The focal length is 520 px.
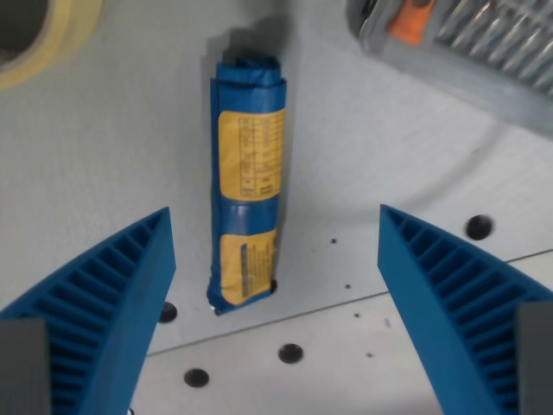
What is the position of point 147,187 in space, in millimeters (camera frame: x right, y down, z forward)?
(-78, -15, 310)

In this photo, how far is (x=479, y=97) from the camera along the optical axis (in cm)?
27.5

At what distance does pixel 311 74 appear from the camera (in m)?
0.282

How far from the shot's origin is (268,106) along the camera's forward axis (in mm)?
259

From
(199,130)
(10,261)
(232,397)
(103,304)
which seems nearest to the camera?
(103,304)

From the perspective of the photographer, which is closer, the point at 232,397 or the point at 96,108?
the point at 96,108

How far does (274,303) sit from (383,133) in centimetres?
13.4

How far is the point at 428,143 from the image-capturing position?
0.988 feet

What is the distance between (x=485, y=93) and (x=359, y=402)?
24.1 centimetres

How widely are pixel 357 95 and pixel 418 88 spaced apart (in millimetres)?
33

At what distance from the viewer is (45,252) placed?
32.9 cm

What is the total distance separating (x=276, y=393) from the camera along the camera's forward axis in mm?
388

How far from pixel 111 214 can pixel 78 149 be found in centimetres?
4.4

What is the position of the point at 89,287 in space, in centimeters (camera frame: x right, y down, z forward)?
(-4.1, 1.6, 11.5)

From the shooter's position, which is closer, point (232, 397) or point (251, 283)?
point (251, 283)

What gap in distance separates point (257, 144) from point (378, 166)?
0.080 meters

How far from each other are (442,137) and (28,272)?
10.53 inches

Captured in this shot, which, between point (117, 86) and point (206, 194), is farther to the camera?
point (206, 194)

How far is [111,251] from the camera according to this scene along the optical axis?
0.123m

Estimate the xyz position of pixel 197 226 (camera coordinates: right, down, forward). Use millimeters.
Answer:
(-50, 8, 323)

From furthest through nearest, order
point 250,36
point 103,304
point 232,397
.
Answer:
1. point 232,397
2. point 250,36
3. point 103,304

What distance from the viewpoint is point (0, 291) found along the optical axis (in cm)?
34.2

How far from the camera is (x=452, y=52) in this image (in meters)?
0.264
